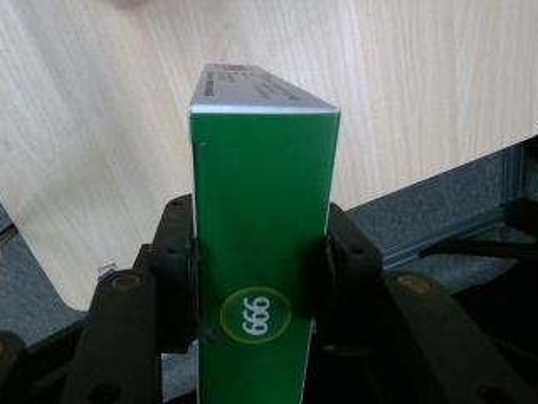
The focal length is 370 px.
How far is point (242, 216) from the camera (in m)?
0.080
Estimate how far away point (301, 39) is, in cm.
34.2
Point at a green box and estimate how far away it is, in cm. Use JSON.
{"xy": [261, 125], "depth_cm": 7.2}
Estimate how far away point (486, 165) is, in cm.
120.2
